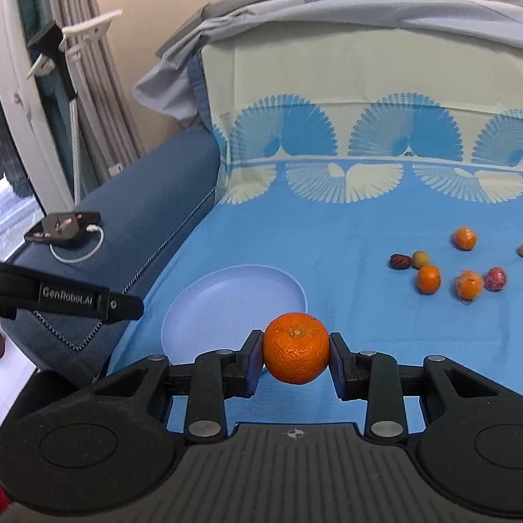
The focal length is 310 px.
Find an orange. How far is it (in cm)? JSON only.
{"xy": [295, 340], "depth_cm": 12.4}
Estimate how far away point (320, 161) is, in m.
0.716
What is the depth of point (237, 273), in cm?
46.6
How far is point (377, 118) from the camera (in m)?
0.642
